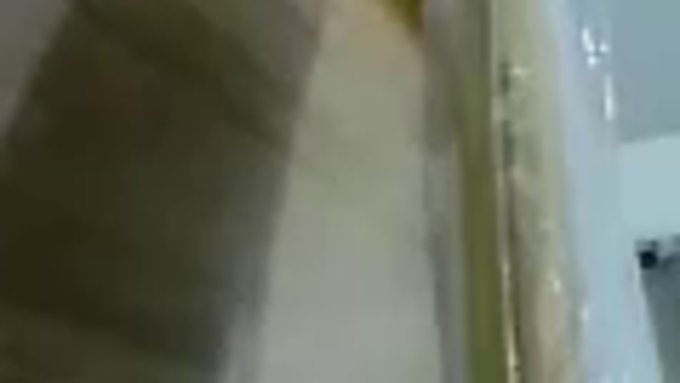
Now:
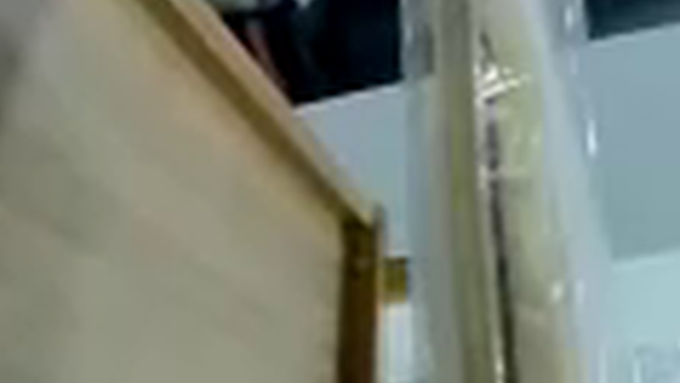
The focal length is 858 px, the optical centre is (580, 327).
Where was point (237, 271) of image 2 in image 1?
[327, 103]
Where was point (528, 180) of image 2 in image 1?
moved
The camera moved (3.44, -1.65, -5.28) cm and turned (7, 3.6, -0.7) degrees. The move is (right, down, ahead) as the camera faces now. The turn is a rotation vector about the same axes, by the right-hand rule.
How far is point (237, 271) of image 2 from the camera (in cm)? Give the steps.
In image 1: (327, 103)
Lens distortion: too large to triangulate
Depth ≈ 29.4 cm
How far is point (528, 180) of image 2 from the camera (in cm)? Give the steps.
In image 1: it moved, so can't triangulate
Depth ≈ 11.3 cm
